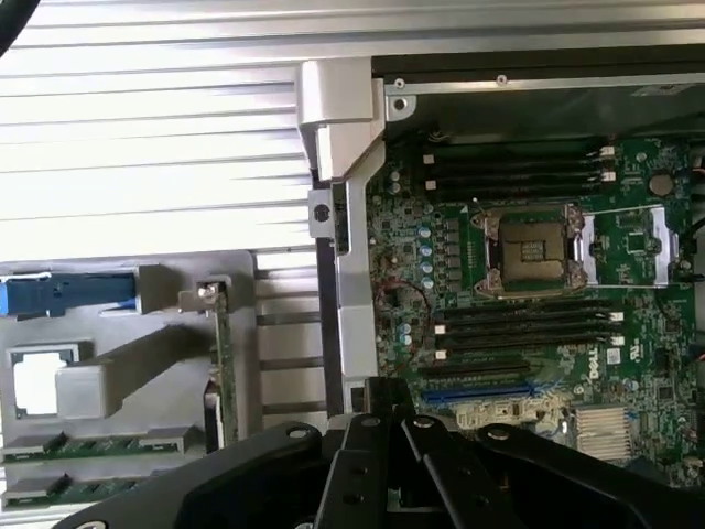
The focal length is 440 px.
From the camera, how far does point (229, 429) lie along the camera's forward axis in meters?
0.312

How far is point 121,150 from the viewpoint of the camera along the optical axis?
0.367 meters

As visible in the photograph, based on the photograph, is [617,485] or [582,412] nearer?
[617,485]

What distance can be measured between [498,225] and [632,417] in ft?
0.678

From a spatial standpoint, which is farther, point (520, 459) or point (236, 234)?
point (236, 234)

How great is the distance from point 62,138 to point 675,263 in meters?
0.537

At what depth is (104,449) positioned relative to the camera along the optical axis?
35.0 cm

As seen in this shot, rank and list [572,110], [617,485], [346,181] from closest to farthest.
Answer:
1. [617,485]
2. [346,181]
3. [572,110]

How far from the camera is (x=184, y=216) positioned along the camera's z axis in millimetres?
371

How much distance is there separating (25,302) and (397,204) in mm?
259

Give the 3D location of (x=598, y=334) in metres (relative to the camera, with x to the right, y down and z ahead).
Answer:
(0.210, 0.055, 0.366)

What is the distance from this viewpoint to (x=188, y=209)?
0.371m

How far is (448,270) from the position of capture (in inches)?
14.32

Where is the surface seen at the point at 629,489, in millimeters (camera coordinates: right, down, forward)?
(53, 42, 82)

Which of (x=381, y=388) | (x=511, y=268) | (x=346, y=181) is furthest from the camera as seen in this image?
(x=511, y=268)

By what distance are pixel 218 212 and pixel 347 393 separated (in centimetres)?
22.5

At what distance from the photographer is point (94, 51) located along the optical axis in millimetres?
365

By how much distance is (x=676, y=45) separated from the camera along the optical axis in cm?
21.2

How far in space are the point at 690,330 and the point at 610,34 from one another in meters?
0.270

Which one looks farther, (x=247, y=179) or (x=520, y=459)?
(x=247, y=179)

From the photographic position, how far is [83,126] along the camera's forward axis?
0.365 metres

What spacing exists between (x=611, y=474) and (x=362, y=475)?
0.051 meters

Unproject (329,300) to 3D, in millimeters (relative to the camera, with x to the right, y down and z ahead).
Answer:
(-18, 26, 361)
